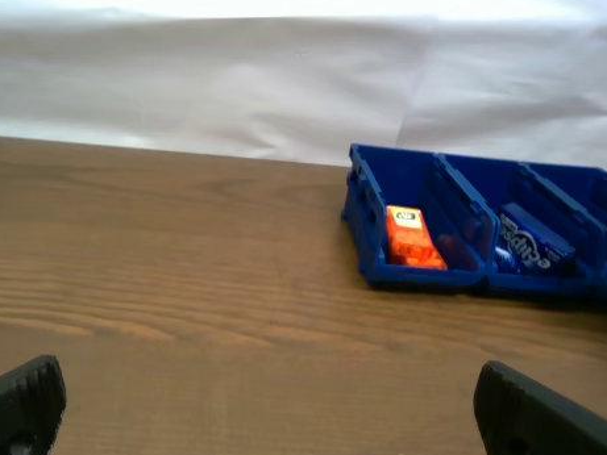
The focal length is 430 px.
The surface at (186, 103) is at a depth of 22.2 in.
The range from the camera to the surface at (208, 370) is 11.6 in.
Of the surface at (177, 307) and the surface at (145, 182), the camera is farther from the surface at (145, 182).
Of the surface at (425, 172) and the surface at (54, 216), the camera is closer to the surface at (54, 216).
